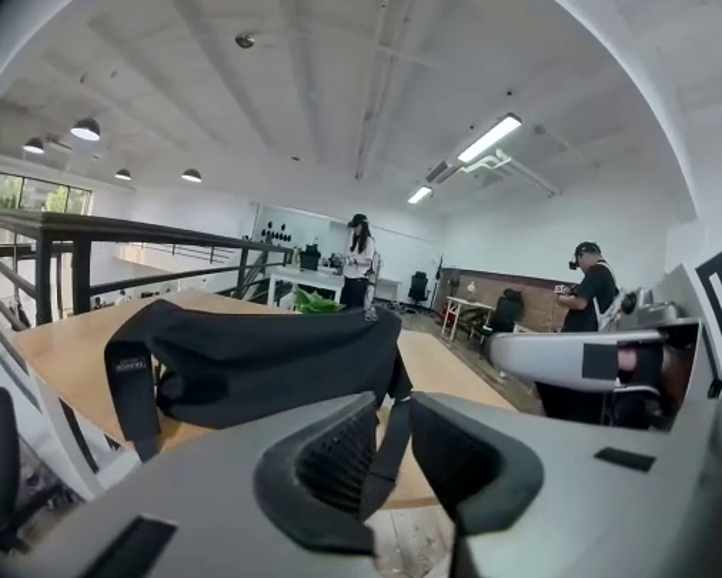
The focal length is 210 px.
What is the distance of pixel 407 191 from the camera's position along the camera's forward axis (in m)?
5.740

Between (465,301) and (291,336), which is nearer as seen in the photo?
(291,336)

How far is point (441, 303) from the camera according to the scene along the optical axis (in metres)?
5.260

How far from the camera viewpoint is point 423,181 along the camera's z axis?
16.041 feet

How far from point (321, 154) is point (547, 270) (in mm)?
5556

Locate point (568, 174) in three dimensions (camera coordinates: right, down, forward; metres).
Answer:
(2.963, -1.710, 2.061)

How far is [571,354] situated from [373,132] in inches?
170.90

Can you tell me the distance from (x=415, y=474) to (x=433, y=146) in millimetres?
4461

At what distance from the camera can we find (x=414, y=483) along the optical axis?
224 mm

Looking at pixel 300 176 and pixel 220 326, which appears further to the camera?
pixel 300 176

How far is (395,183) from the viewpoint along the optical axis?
542.2cm

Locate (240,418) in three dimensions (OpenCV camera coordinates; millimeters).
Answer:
(-173, 179, 259)

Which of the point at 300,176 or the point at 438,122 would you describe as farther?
the point at 300,176

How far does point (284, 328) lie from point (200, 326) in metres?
0.120

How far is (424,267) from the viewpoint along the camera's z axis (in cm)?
581.4

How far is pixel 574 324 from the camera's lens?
1110 millimetres

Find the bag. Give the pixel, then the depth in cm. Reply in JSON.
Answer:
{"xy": [258, 356], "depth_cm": 30.0}

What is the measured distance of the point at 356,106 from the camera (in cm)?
299.4
